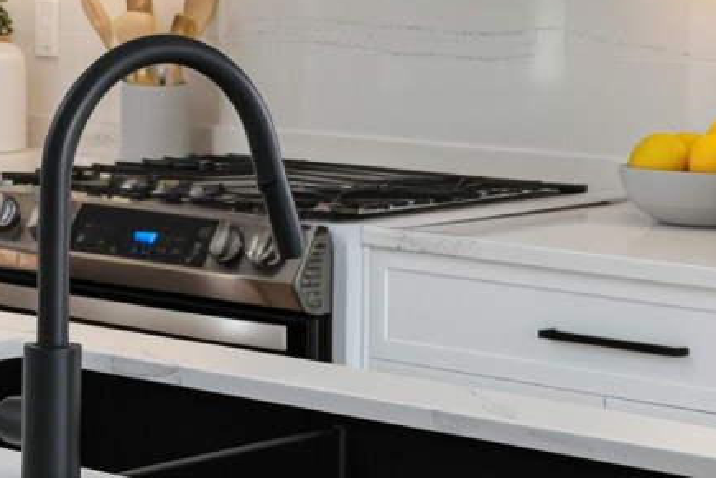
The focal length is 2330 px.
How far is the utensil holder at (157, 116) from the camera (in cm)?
439.5
